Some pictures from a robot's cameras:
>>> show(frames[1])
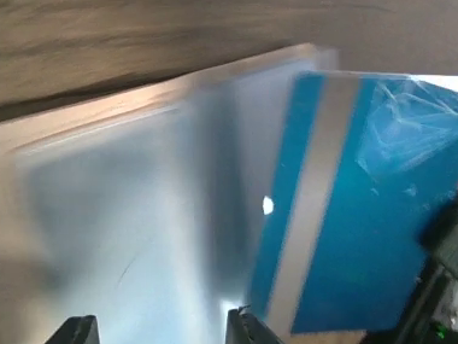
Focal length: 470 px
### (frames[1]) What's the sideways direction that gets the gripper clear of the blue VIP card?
left

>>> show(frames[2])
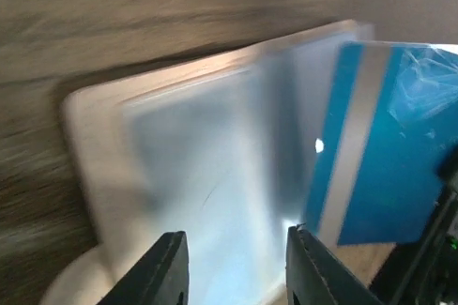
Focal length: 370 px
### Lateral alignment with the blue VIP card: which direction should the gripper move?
right

